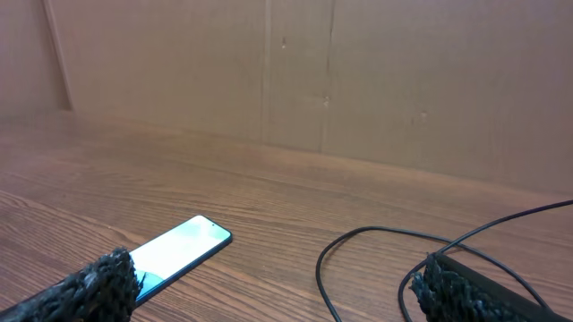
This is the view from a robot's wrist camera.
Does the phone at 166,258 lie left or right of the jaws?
left

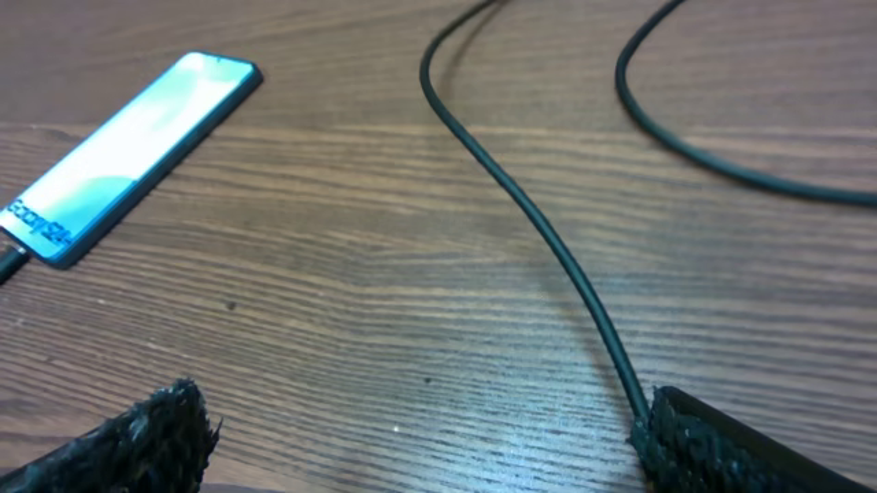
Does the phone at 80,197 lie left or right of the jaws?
left

